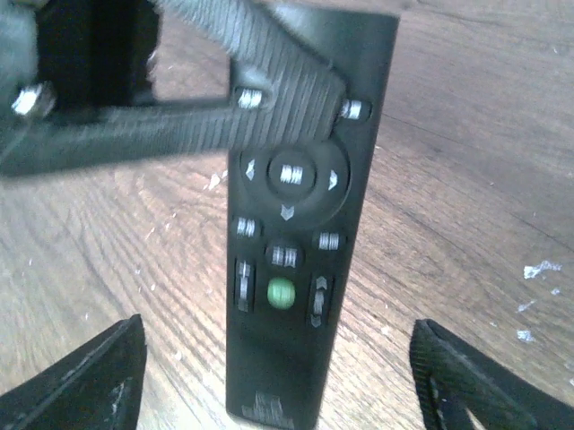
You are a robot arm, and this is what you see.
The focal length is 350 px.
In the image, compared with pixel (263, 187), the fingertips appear lower.
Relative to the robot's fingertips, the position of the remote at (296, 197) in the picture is higher.
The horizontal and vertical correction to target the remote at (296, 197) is 0.1 cm to the right and 3.7 cm up.
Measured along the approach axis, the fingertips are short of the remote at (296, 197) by 1.3 cm.
